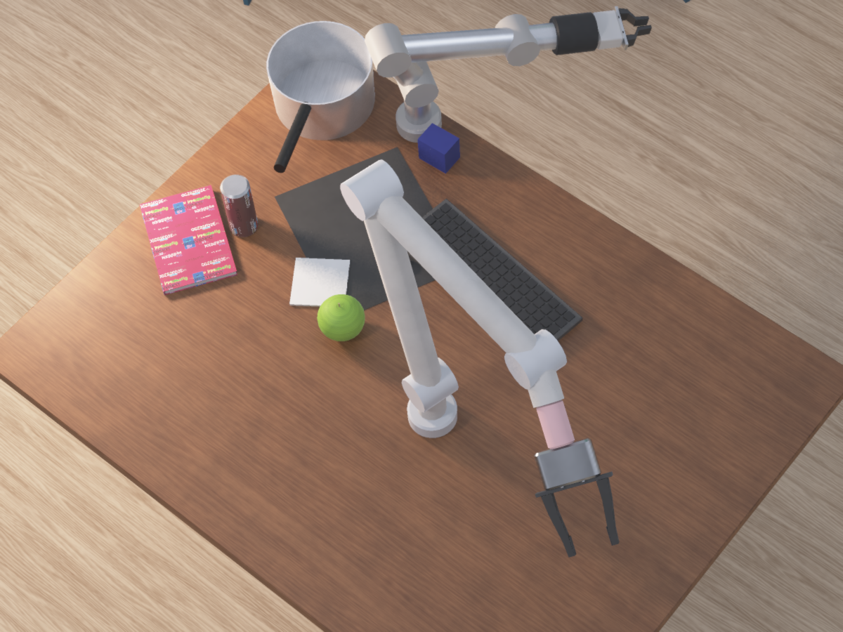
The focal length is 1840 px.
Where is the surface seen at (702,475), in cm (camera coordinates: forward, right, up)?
(311.3, 47.5, -26.9)

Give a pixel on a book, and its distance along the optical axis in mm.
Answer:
(187, 239), 3390 mm

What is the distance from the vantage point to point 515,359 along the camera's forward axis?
2.795m

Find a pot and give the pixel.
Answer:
[319,83]

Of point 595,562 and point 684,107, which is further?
point 684,107

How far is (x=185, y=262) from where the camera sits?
3.364m

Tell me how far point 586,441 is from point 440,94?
198.1cm

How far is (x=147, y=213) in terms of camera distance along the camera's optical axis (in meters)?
3.425

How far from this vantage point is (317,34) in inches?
139.37

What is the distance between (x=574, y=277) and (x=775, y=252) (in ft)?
3.820

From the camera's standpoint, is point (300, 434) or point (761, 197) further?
point (761, 197)

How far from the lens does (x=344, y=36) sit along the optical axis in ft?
11.581

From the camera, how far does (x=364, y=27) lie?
4753 mm

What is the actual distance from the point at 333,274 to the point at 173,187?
37.2cm

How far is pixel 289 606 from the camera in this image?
12.934 feet

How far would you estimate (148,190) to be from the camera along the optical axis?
451.9 cm

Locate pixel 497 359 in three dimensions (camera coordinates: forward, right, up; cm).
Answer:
(324.6, 13.5, -7.8)

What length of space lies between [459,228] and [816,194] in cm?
137.9

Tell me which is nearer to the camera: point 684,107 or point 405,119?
point 405,119
